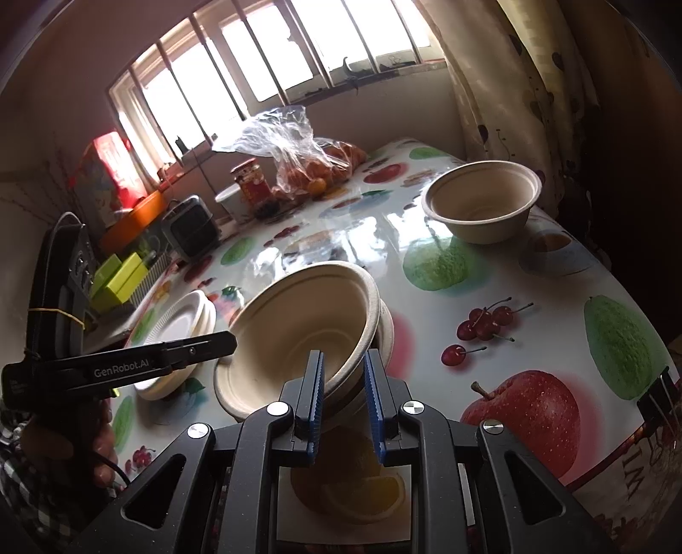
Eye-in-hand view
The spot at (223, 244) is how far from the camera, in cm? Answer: Its depth is about 55.0 cm.
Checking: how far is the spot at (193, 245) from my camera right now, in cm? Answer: About 53.3 cm from the camera.
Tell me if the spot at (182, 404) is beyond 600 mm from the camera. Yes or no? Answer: No.
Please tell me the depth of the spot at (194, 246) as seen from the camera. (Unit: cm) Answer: 53.5 cm, roughly.
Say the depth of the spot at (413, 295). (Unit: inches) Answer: Depth: 9.2 in.
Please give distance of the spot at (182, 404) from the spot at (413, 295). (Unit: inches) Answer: Best guess: 10.8 in.
